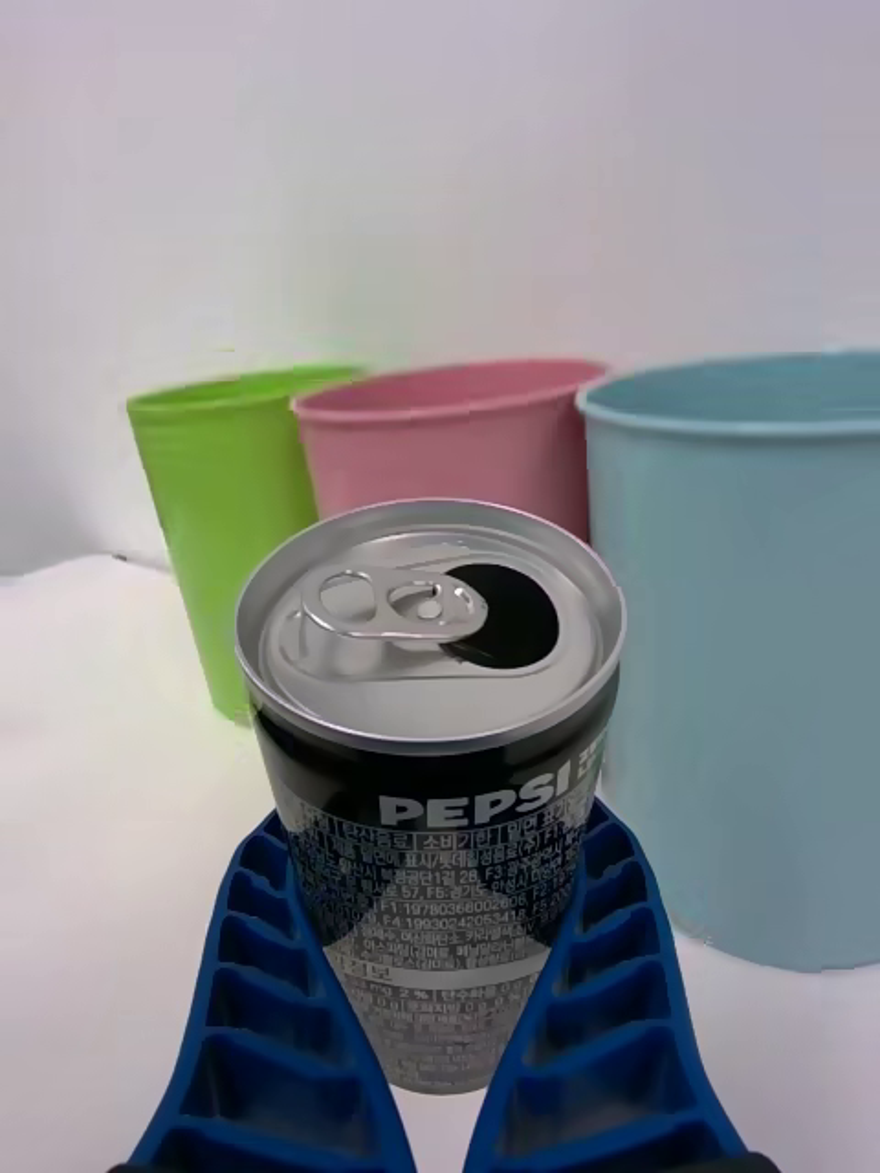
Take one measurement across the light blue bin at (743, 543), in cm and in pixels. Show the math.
Real size ~ 26.4 cm
Opposite edges: (729, 361), (729, 952)
Apparent size = 952 - 361 = 591 px
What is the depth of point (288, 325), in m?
0.54
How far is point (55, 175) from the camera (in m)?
0.64
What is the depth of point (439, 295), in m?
0.46
